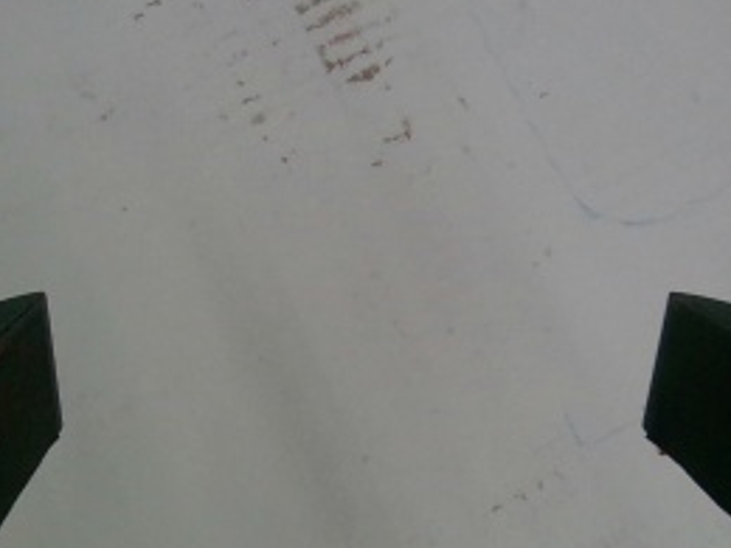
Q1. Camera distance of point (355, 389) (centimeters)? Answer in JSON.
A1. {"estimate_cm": 25.8}

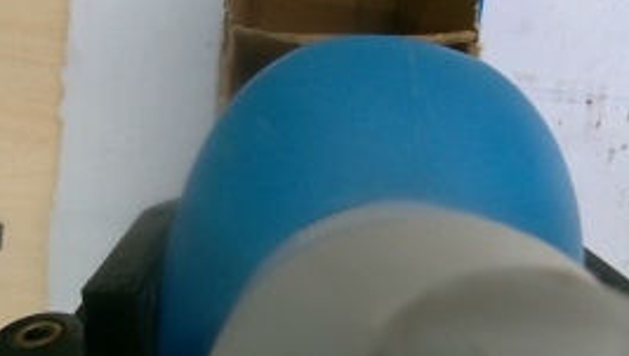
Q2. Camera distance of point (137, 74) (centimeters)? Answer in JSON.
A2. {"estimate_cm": 35.9}

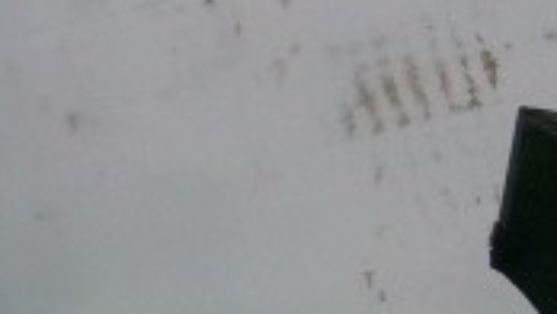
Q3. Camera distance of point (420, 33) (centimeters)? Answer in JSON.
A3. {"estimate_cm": 31.2}

